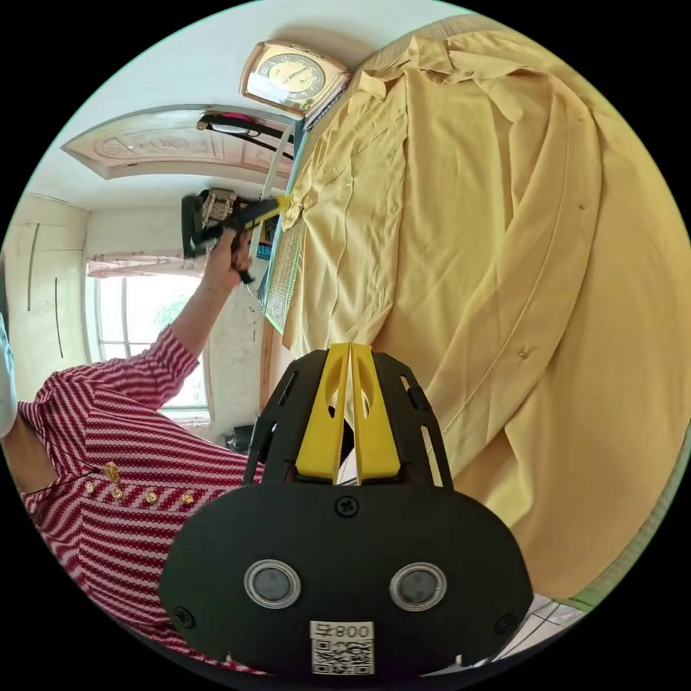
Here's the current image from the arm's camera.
Depth to point <446, 373>, please. (in inches) Roughly is fine. Just the number.
6
From the camera's viewpoint, is point <247, 358> closer in than point <464, 331>? Return a boolean.
False
Give me the range from the camera to point <505, 402>. (in inches) Roughly is fine. Just the number.
4
what depth is point <491, 461> at
(in inches) Roughly is fine. Just the number.
4
Depth of point <309, 288> from the viewer (inches)? Roughly is fine. Just the number.
15
Taking 20 inches as the threshold, is point <335, 210> beyond it from the camera? Return a boolean.
False
